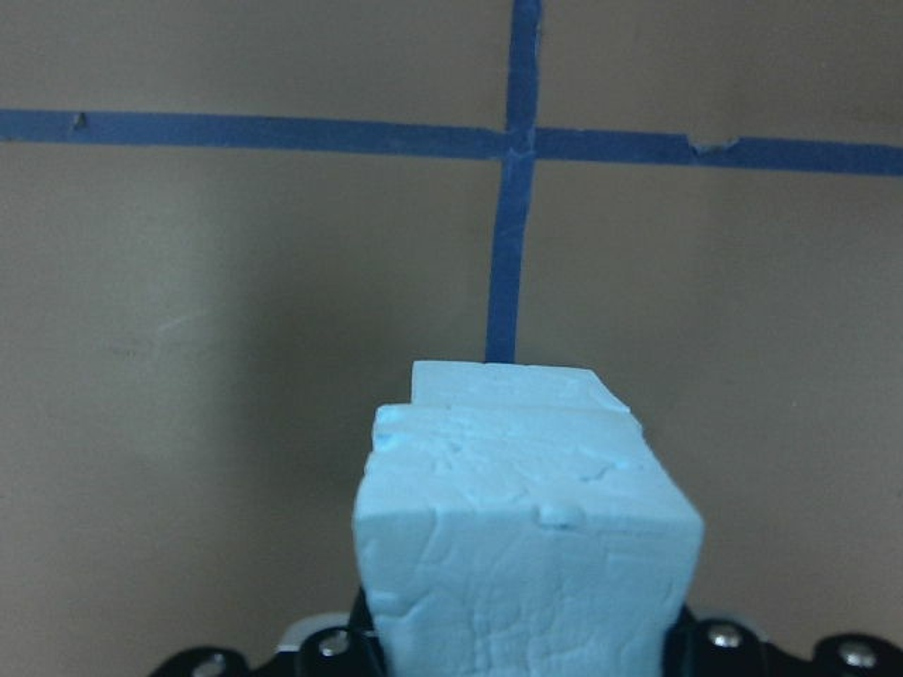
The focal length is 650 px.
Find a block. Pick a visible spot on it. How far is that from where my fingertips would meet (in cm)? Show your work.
Where the fingertips would meet: pixel (506, 575), depth ≈ 16.0 cm
Block: pixel (528, 542), depth ≈ 11.7 cm
Forward = object depth − fingertip depth = 11.7 − 16.0 = -4.3 cm
Right of the fingertips ≈ 0.1 cm
Down from the fingertips ≈ -2.1 cm
Straight-line distance = √(forward² + right² + down²) = √((-4.3)² + 0.1² + (-2.1)²) = 4.8 cm
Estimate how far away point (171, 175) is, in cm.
21.1
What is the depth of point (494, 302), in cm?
22.0
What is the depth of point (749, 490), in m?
0.23
